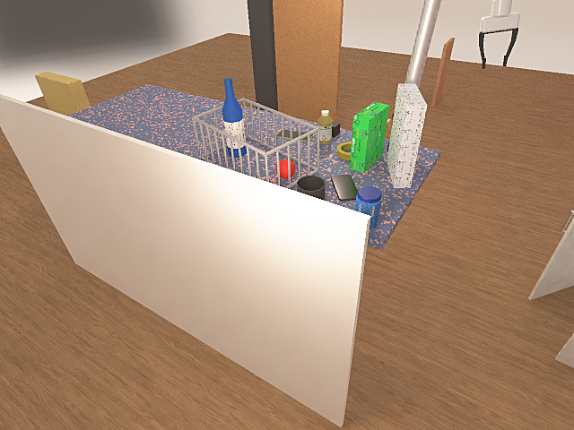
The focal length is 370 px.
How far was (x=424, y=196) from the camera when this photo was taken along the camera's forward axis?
2630mm

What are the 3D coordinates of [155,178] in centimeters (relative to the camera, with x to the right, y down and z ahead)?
(-42.1, -11.6, 119.5)

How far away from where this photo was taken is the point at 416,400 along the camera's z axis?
1525 mm

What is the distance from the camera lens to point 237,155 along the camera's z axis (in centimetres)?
149.9

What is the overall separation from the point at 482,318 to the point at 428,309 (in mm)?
251

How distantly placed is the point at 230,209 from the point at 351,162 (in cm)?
54.6

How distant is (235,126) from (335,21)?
58.32 inches

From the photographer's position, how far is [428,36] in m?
1.215

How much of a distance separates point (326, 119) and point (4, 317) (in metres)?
1.912

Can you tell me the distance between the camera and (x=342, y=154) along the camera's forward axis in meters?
1.455

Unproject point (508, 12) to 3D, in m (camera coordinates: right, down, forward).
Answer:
(0.713, -0.650, 1.197)

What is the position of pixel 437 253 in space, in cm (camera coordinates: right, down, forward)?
(88.1, 22.4, 218.7)

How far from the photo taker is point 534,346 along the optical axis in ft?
5.569

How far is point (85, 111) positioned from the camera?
1.944m

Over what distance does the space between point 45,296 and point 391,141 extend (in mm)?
1960

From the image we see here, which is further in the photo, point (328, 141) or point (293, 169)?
point (328, 141)

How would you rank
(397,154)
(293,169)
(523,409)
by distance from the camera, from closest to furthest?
1. (397,154)
2. (293,169)
3. (523,409)

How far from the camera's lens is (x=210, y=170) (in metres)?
1.016

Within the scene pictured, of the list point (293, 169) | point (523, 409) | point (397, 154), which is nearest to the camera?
point (397, 154)

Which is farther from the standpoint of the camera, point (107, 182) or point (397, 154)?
point (107, 182)

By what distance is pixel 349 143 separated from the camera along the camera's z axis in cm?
151.2

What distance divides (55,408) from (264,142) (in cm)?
141.0

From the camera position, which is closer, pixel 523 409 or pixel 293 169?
pixel 293 169
